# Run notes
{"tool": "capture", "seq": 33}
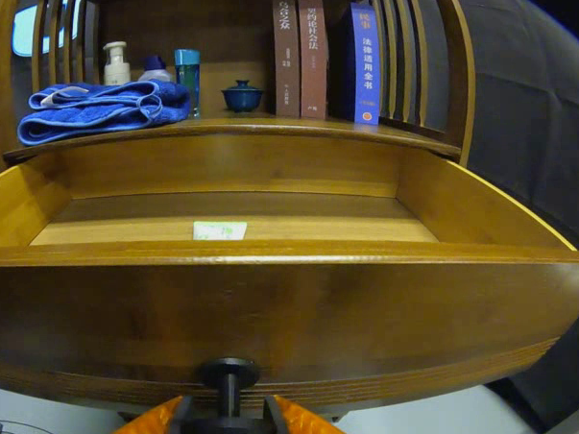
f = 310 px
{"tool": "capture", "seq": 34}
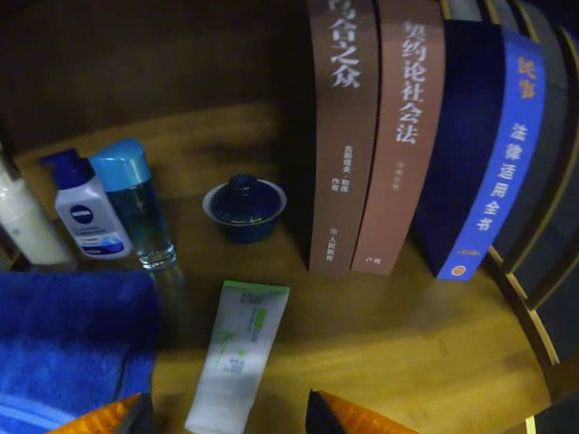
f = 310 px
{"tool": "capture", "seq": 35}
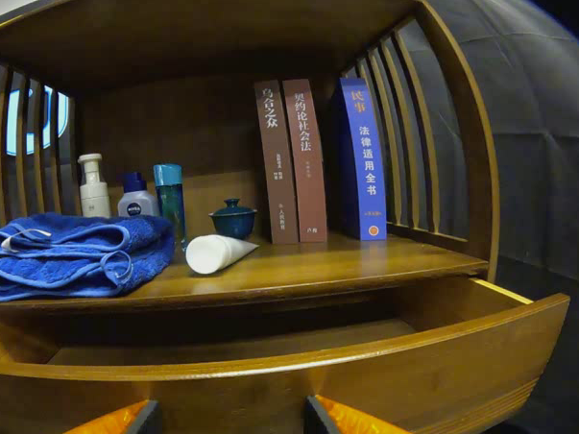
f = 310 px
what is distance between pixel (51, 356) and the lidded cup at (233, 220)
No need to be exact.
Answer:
13 inches
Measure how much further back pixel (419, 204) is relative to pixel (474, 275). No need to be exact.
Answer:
5 inches
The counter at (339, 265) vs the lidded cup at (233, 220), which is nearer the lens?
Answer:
the counter
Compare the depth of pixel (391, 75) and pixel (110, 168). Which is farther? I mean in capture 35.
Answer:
pixel (110, 168)
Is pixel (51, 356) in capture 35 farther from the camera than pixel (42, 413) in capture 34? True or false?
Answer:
true
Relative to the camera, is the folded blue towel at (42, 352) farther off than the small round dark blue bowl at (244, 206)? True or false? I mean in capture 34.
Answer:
false
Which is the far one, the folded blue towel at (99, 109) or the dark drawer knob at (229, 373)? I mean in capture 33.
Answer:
the folded blue towel
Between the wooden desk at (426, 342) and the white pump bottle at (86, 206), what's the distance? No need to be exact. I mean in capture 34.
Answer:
12 inches
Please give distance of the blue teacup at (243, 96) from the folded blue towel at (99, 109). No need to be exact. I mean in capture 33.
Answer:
11 inches
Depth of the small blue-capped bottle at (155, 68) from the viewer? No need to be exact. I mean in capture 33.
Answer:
18 inches
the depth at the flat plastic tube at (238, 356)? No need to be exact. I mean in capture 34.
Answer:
8 inches
